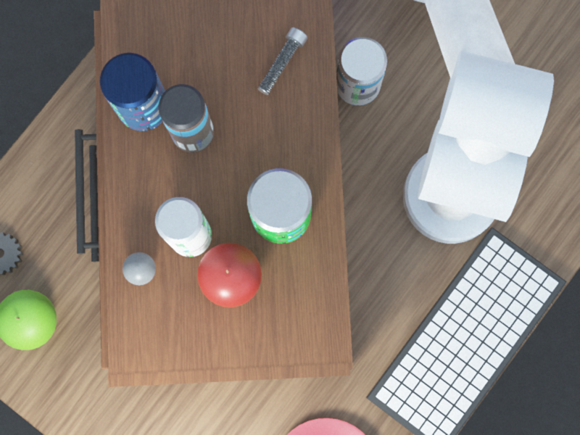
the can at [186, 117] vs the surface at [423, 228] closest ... can at [186, 117]
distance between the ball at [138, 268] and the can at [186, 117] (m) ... 0.20
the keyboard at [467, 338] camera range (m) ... 1.47
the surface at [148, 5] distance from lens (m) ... 1.35
